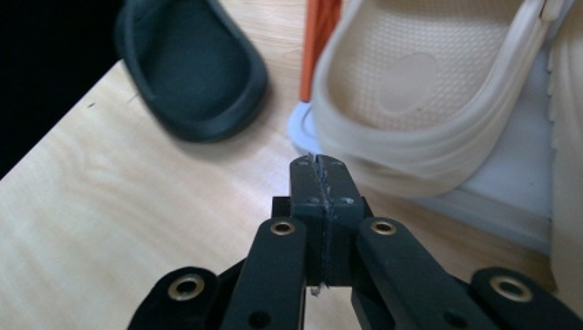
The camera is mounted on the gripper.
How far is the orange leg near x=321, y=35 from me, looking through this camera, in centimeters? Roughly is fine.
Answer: Approx. 17 cm
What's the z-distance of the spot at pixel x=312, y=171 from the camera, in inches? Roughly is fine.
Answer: Approx. 4 in
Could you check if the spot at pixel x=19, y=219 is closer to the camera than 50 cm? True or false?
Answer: True
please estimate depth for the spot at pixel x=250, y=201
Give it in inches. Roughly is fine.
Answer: Approx. 7 in
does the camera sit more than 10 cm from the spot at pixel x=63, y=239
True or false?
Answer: True
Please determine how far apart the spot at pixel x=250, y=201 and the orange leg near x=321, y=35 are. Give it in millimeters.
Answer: Approx. 108 mm
